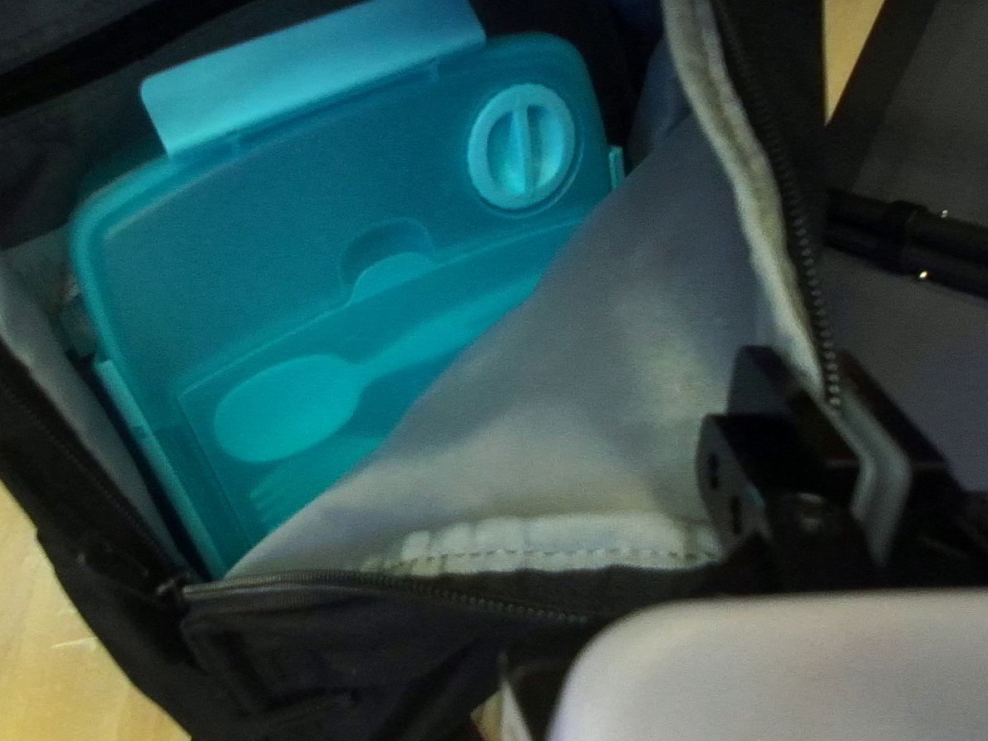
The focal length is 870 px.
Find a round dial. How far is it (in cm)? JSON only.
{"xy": [522, 146], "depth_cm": 30.5}
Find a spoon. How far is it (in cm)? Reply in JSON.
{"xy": [285, 406], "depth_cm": 30.8}
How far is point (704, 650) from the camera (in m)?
0.075
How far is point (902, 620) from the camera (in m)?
0.078
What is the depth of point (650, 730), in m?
0.069
